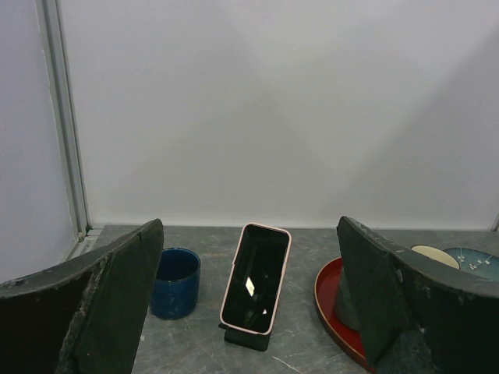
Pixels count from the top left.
Input: What is the real-world size of the phone at <248, 309> at its longest? Use mm. Roughly is fine. Use a full sentence.
Output: The object referred to as the phone at <248, 309> is roughly 149 mm long.
Input: How wide is the phone at <248, 309> from the gripper's point of view? Use mm. Roughly is fine. Use a full sentence.
Output: The estimated width of the phone at <248, 309> is 74 mm.
Input: Give the depth of the phone at <248, 309> relative to the camera. Use mm. Roughly is fine. Use a full sentence.
Output: The camera is separated from the phone at <248, 309> by 432 mm.
